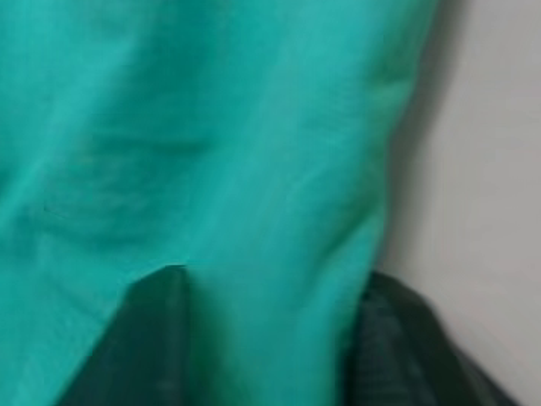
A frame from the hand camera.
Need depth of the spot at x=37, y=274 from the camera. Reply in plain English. Approximately 10.0 cm.
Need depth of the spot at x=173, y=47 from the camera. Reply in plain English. Approximately 9.0 cm.
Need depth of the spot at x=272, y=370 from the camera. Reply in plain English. Approximately 7.9 cm.
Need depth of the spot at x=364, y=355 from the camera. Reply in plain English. Approximately 7.7 cm.
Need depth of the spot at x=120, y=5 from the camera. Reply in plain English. Approximately 9.0 cm.
